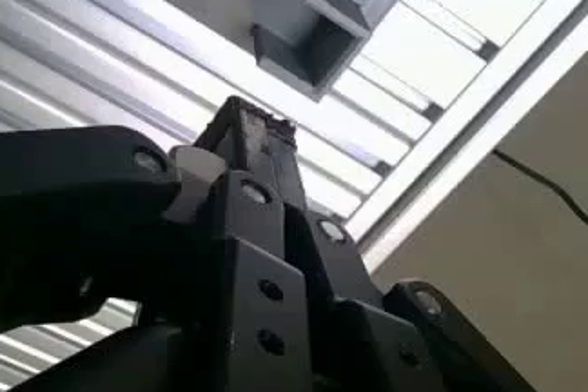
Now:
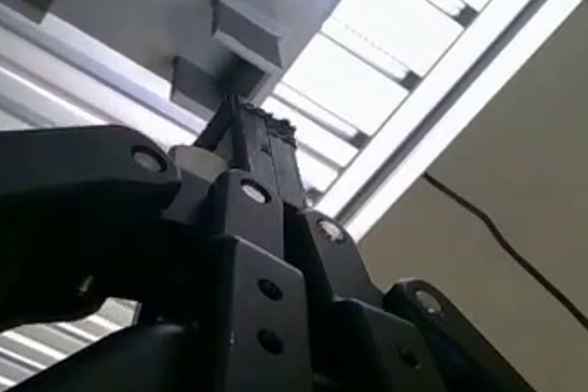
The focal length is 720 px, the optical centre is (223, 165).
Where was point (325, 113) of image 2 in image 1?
[400, 84]
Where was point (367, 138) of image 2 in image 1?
[440, 111]
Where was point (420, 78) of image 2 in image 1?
[497, 49]
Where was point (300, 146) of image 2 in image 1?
[373, 118]
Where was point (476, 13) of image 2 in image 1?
out of view
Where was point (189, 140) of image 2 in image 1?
hidden
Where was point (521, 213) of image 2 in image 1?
[541, 206]
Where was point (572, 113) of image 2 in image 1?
out of view
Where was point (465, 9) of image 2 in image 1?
out of view
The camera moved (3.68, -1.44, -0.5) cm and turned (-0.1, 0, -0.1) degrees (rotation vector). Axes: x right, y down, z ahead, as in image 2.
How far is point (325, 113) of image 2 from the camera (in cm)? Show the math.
Match in image 1: (400, 84)
Lens distortion: small
Corrected for the turn = (400, 84) rotated by (0.1, 0, 0.1) degrees = (400, 83)
Parallax in x = 400 − 325 = 75 px
Pixels from centre = 400 − 223 = 177 px
Depth = (focal length × move right − pixels from centre × move ahead) / parallax = (720 × 3.68 − 177 × (-0.5)) / 75 = (2649.6 − (-88.5)) / 75 = 2738.1 / 75 = 36.5 cm
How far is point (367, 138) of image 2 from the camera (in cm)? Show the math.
Match in image 1: (440, 111)
Lens distortion: small
Corrected for the turn = (440, 111) rotated by (0.1, 0, 0.1) degrees = (440, 110)
Parallax in x = 440 − 367 = 73 px
Pixels from centre = 440 − 223 = 217 px
Depth = (focal length × move right − pixels from centre × move ahead) / parallax = (720 × 3.68 − 217 × (-0.5)) / 73 = (2649.6 − (-108.5)) / 73 = 2758.1 / 73 = 37.8 cm
